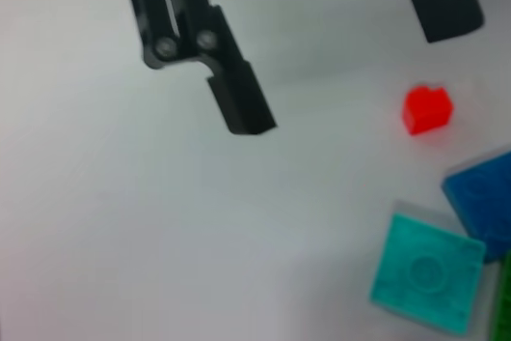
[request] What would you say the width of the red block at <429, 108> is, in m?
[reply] 0.018 m
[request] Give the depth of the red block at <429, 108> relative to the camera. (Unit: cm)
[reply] 21.8 cm
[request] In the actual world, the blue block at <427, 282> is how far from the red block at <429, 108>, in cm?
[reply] 6.2 cm
